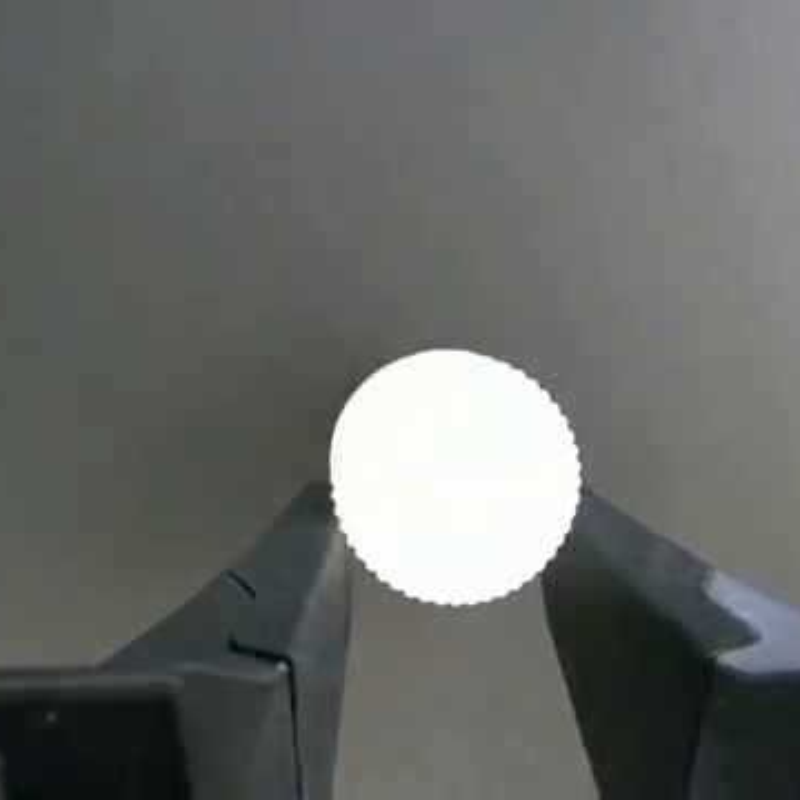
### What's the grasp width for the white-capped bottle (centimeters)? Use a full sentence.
Side to side, the width of the white-capped bottle is about 3.1 cm.

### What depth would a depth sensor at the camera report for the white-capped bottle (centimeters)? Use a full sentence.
From the viewpoint of this photo, the white-capped bottle is 8.9 cm away.

